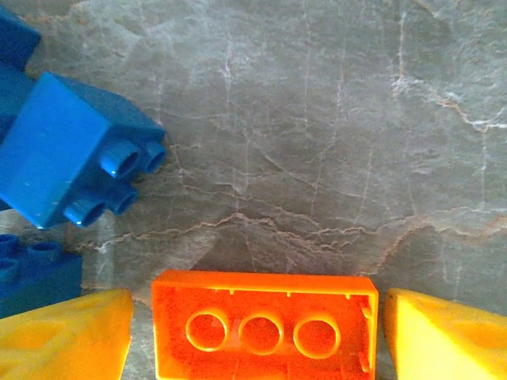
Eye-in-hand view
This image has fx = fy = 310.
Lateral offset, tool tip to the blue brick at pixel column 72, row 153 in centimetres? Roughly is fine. Left 4 cm.
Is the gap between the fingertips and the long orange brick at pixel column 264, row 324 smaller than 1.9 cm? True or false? True.
